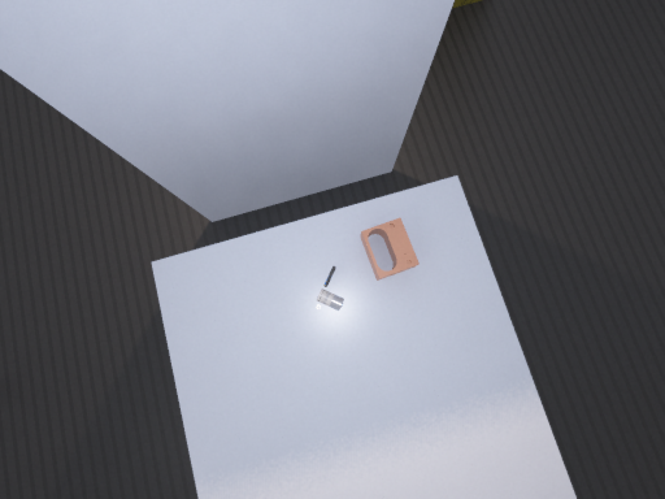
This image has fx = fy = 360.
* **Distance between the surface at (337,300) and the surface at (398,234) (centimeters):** 21.5 centimetres
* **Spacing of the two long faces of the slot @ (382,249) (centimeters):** 4.8 centimetres
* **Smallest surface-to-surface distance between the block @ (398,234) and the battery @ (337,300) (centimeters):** 9.3 centimetres
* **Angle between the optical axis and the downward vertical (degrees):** 10 degrees
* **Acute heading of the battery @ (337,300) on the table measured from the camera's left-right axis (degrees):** 25 degrees
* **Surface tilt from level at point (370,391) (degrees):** 0 degrees
